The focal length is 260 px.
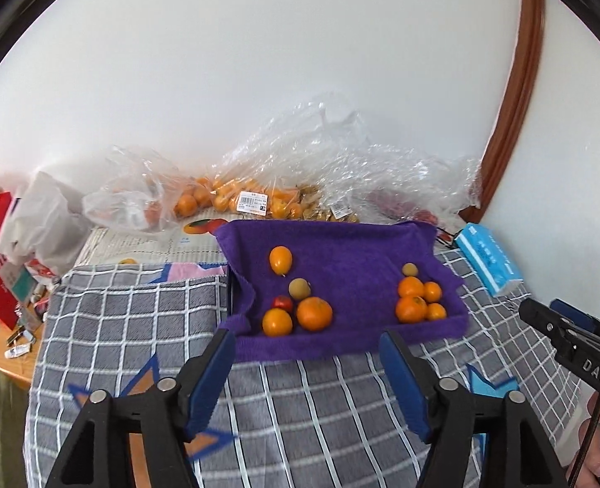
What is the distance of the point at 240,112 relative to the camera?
0.428 m

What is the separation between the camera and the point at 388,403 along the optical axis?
8.98 inches

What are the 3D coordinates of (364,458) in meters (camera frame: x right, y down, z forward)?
(0.061, 0.204, 0.175)

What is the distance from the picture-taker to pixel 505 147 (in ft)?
1.662

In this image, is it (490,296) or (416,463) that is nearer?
(416,463)

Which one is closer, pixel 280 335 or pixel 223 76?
pixel 280 335

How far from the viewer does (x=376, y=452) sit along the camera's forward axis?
0.591 feet

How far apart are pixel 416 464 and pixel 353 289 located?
9.66 inches

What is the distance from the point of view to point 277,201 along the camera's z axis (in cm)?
44.5

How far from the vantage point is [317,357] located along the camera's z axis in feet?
0.851

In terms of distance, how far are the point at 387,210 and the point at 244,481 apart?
0.480 meters

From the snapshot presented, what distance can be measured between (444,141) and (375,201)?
12.02 inches

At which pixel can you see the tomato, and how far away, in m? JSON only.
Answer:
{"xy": [283, 303], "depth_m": 0.291}

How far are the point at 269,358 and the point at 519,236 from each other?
0.699 m

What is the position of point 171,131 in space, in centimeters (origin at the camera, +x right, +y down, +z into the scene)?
(-24.8, -22.4, 41.7)

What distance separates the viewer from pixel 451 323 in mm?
291

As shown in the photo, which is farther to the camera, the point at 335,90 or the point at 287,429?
the point at 335,90

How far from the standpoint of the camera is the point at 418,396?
0.063 meters
